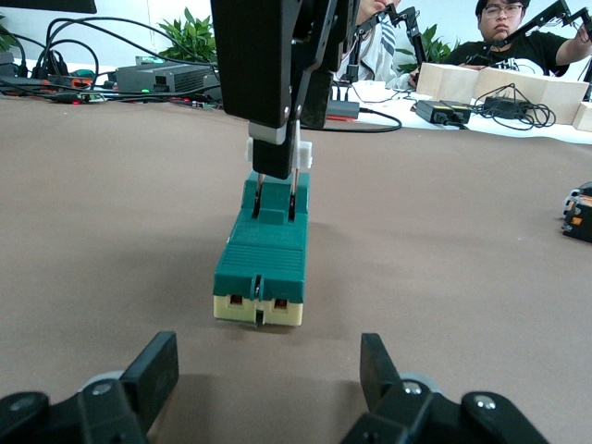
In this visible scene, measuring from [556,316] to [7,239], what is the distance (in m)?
0.338

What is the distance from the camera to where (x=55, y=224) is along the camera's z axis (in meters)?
0.252

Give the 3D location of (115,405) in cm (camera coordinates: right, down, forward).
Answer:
(-5.1, 5.0, 9.9)

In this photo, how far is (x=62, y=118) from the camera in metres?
0.520

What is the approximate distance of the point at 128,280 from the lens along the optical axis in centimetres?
20.2

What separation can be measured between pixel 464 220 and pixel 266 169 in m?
0.193

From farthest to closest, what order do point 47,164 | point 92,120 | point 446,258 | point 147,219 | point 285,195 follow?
point 92,120, point 47,164, point 147,219, point 446,258, point 285,195

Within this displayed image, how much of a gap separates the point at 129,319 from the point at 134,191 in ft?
0.550

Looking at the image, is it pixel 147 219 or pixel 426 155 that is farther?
pixel 426 155

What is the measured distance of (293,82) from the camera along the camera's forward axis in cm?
17.5

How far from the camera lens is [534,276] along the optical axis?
235 mm

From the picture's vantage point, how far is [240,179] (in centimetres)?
35.2

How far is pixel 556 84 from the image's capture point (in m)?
0.794

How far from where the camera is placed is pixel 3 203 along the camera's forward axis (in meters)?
0.276

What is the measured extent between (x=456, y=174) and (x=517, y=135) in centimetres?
33.6

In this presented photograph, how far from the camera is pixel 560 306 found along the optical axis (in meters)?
0.207

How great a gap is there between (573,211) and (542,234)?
29mm

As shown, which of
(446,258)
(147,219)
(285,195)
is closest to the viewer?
(285,195)

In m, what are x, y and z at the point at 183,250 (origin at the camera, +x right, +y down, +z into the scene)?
(-0.075, 0.016, 0.235)

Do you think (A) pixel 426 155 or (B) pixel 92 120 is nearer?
(A) pixel 426 155

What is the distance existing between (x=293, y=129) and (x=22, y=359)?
16.1cm

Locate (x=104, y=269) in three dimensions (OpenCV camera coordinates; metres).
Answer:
(-0.115, 0.026, 0.210)
